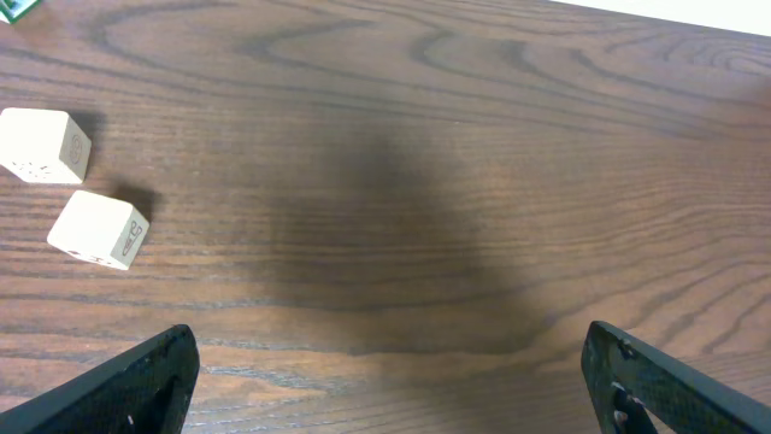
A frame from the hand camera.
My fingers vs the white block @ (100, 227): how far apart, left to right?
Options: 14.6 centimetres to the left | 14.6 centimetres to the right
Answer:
14.6 centimetres to the left
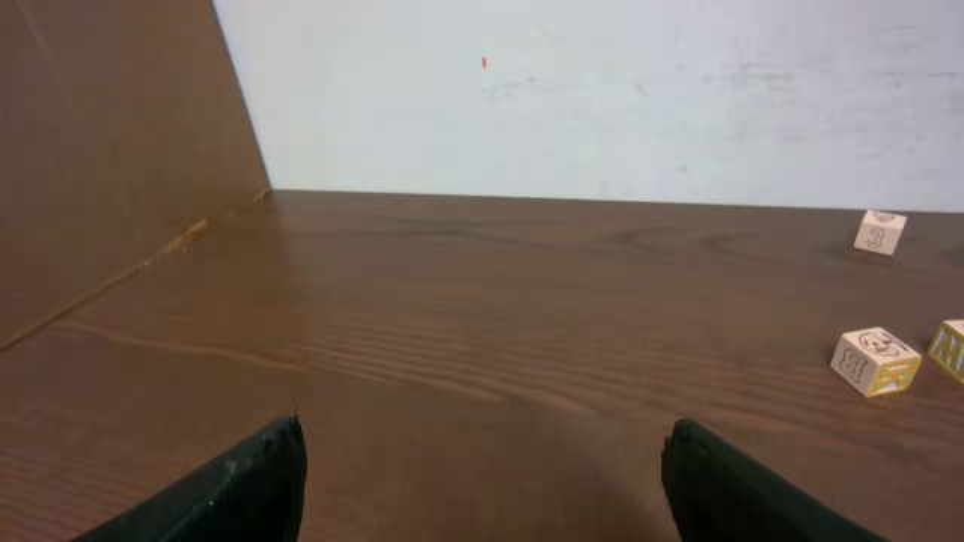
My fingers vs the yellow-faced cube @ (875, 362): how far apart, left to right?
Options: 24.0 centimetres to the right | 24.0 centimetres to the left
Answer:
24.0 centimetres to the right
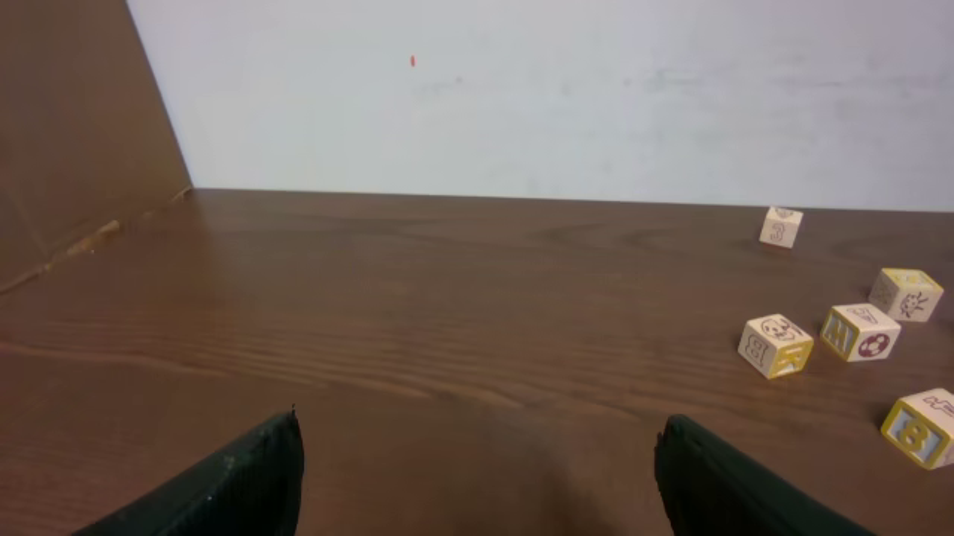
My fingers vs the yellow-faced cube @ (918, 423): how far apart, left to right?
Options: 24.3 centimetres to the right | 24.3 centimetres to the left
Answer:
24.3 centimetres to the right
